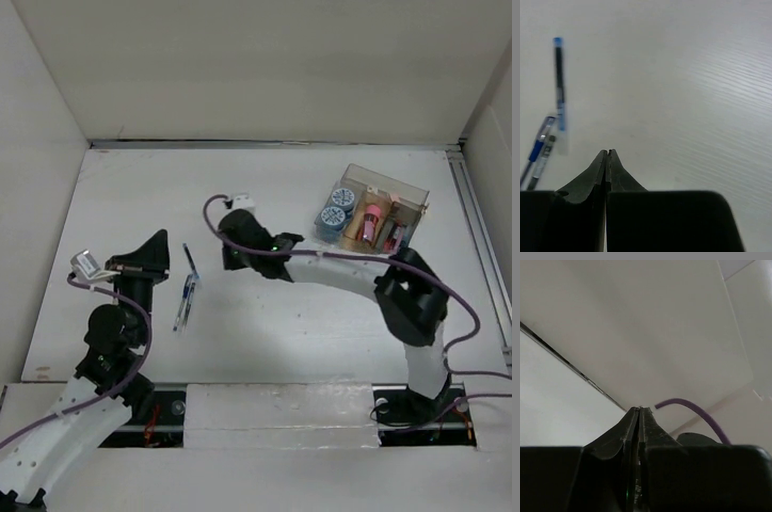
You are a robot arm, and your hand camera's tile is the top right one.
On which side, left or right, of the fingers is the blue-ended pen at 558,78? left
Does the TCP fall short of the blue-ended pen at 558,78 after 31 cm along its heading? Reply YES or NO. NO
